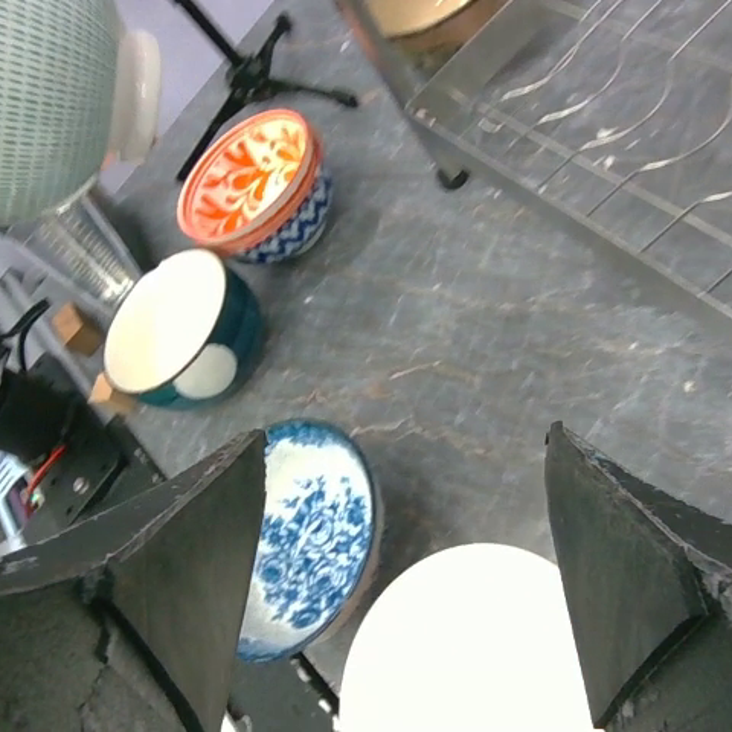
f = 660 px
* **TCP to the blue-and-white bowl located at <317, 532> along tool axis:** 8 centimetres
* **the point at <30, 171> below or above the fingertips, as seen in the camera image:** above
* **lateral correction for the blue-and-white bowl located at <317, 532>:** 5 centimetres to the left
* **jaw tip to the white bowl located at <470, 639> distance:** 16 centimetres
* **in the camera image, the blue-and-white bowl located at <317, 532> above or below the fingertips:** below
